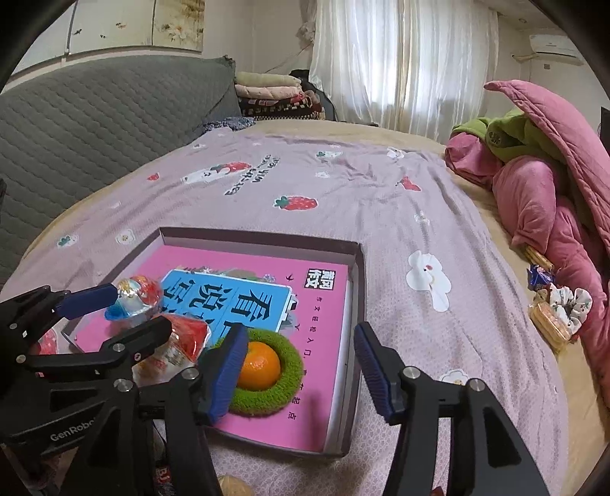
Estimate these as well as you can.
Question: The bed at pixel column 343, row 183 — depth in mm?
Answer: roughly 489 mm

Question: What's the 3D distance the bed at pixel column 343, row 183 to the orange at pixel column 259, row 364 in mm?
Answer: roughly 438 mm

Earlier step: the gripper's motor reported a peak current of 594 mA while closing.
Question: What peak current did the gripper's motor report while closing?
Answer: The motor reported a peak current of 594 mA.

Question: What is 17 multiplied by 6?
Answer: 17 multiplied by 6 is 102.

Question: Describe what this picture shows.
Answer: A robot gripper with blue-lined fingers reaches over a bed where a shallow box with a pink base holds an orange fruit in a fuzzy green ring, with wrapped items beside it and a pink quilt off to the right.

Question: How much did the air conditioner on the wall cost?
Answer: Can't tell from the photo.

